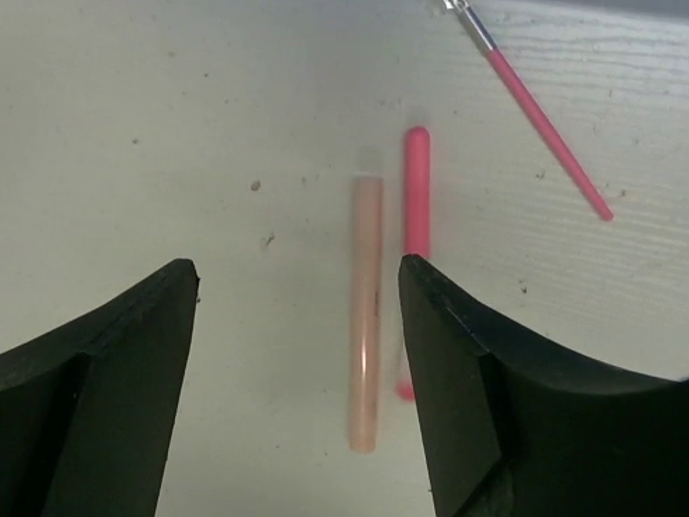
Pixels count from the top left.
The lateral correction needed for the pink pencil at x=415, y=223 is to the right.
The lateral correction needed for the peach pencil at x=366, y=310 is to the right.
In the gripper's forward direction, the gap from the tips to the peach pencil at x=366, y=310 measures forty-three millimetres.
